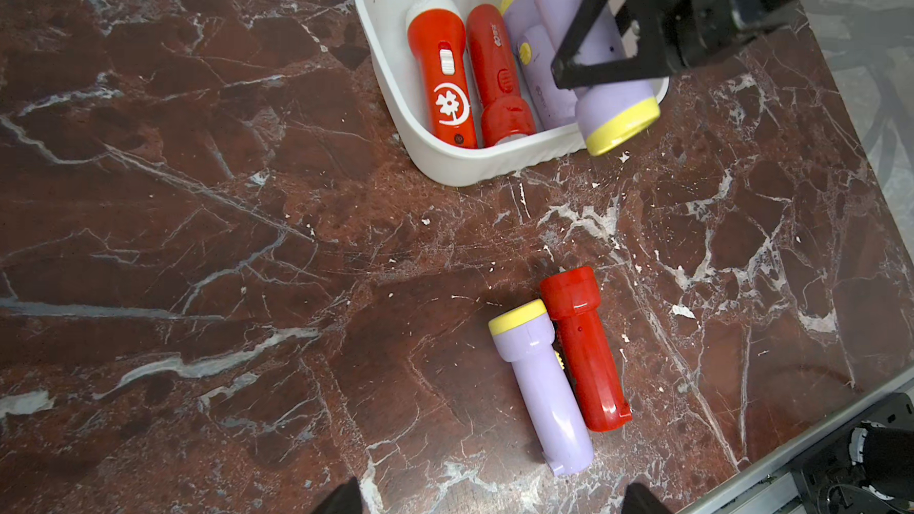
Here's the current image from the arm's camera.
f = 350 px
**Question:** Would a small rightward step of the gripper, as seen by the wrist camera, shrink its side-to-side gap to the red flashlight at [569, 291]?
**Answer:** yes

**Question:** A stop to keep the red flashlight at [569, 291] from being dragged toward the gripper should go on which side of the red flashlight at [569, 291], left or right, in the camera's view?
**Answer:** left

